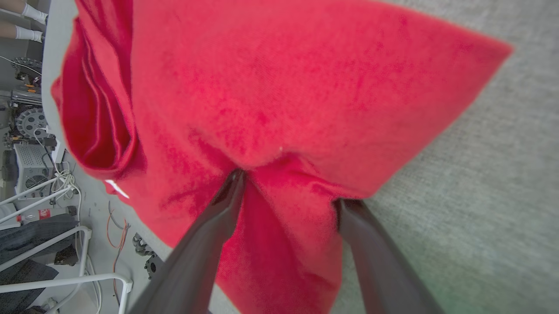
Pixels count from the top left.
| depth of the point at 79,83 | 6.7 inches. |
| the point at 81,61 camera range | 6.6 inches. |
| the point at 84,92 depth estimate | 6.6 inches. |
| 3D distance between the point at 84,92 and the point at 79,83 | 0.4 inches. |
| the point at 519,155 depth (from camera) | 2.3 inches. |
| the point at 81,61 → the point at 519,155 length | 10.5 inches. |
